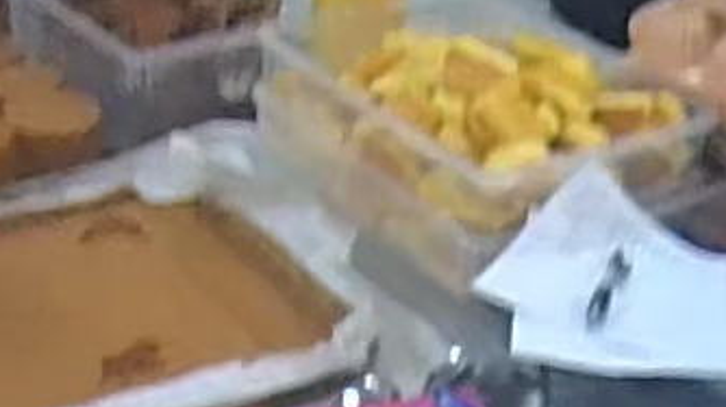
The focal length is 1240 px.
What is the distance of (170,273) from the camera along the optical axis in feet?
3.531

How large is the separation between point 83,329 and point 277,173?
0.278 m

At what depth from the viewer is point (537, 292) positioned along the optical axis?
0.903 meters

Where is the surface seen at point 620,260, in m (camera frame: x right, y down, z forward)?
(0.197, 0.044, 0.965)

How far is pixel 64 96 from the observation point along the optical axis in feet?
4.143

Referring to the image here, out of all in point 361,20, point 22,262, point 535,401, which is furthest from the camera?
point 361,20

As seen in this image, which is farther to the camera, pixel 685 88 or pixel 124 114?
pixel 124 114

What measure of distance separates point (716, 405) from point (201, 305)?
0.423 m

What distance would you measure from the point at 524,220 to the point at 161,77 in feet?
1.563

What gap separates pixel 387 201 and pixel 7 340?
34.8cm

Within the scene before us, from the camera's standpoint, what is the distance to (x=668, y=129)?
1.100 m

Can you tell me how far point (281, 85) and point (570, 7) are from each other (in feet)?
2.256

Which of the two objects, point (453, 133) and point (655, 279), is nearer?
point (655, 279)

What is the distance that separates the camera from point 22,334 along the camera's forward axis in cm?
99.5

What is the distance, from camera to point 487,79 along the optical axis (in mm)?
1050

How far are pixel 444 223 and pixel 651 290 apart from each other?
0.185m

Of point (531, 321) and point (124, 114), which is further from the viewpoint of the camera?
point (124, 114)

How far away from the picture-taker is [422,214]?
3.487ft

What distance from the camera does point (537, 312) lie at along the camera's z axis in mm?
885

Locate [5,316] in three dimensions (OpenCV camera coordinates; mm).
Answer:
(-297, 94, 1009)

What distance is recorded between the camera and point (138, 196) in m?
1.172

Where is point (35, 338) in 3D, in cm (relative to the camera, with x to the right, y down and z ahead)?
(-26.7, 11.0, 99.3)

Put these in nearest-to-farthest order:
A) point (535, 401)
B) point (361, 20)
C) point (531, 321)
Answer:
point (531, 321)
point (535, 401)
point (361, 20)
